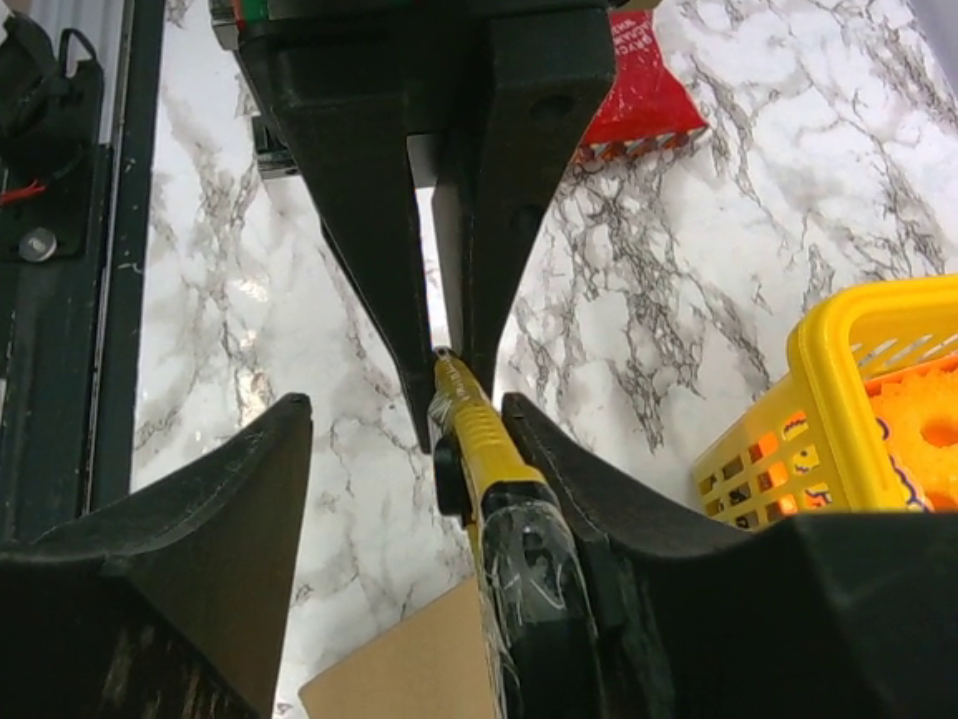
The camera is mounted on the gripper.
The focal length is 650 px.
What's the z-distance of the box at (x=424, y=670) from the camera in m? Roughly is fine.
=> 0.37 meters
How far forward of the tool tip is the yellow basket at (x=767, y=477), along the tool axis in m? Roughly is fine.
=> 0.07 meters
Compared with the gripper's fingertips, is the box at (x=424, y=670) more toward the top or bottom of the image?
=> bottom
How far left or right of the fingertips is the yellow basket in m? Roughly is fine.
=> 0.18 meters right
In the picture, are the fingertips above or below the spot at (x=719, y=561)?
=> above
